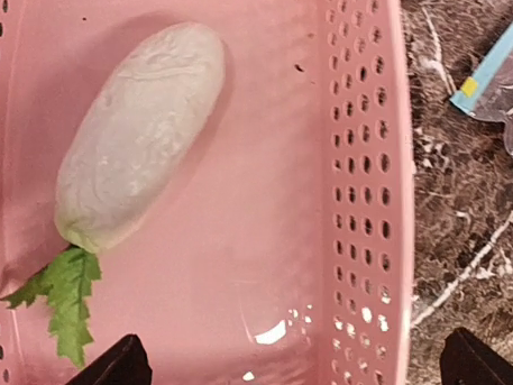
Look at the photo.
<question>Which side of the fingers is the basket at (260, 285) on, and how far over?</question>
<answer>Left by 19 mm</answer>
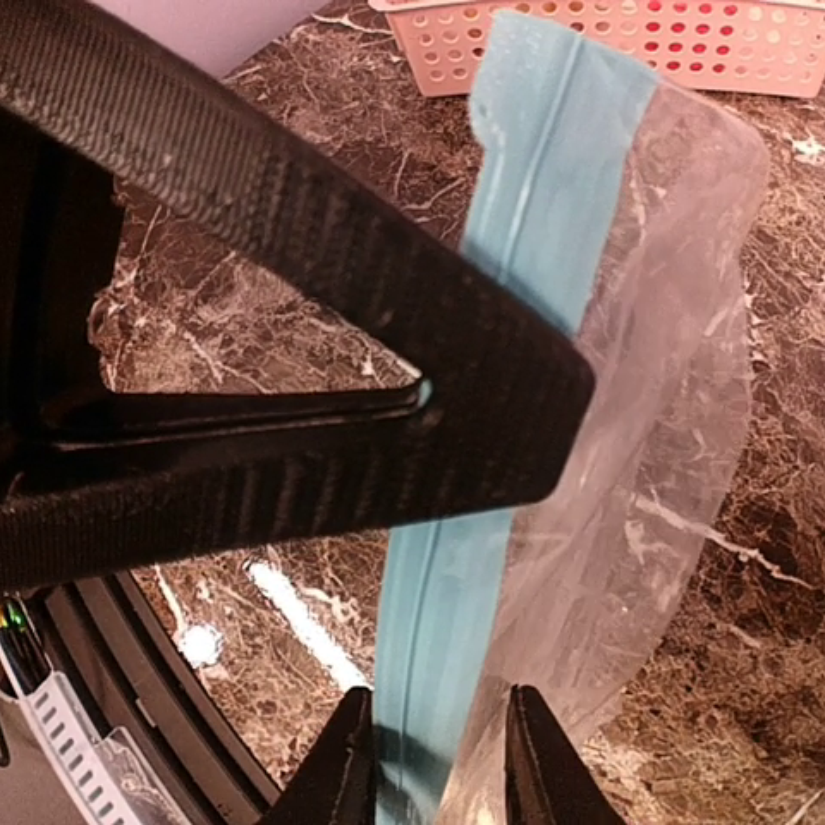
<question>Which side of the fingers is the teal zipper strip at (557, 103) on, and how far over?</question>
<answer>Right by 10 mm</answer>
